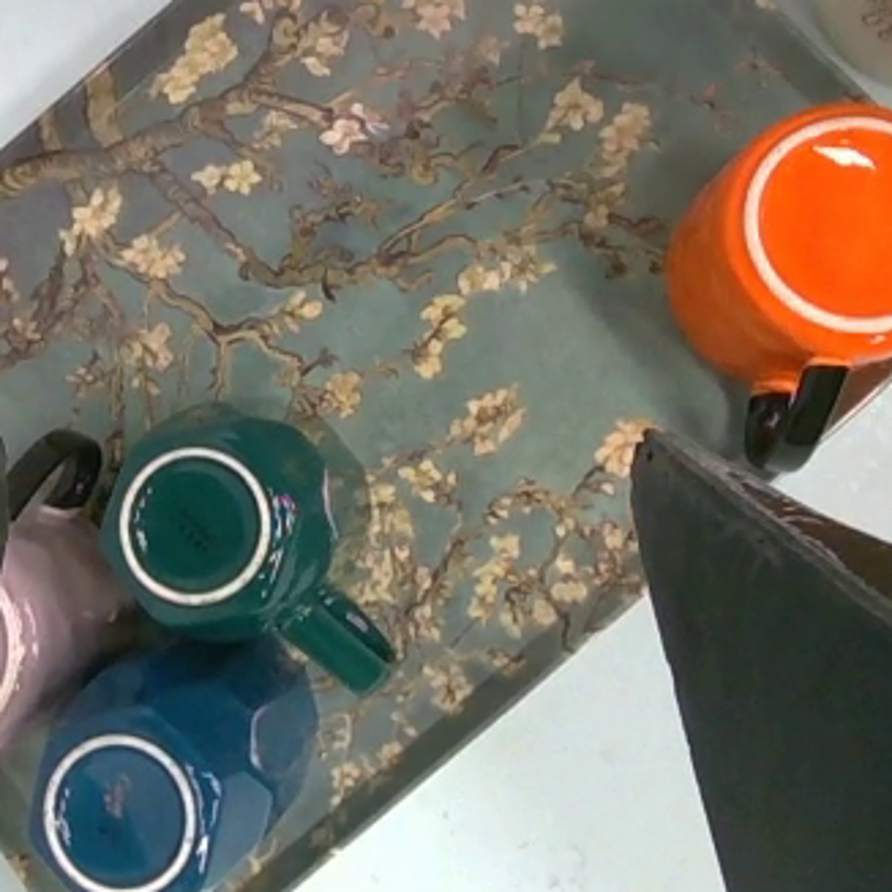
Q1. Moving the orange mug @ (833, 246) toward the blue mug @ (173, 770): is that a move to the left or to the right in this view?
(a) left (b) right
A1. (a) left

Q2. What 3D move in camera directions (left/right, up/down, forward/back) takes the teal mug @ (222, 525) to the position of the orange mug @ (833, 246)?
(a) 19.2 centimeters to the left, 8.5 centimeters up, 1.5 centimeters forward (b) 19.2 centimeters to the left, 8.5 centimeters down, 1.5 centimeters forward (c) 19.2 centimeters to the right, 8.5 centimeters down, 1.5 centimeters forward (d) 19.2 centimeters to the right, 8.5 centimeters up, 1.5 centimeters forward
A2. (d) 19.2 centimeters to the right, 8.5 centimeters up, 1.5 centimeters forward

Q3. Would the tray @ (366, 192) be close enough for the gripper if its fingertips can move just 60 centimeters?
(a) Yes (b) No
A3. (a) Yes

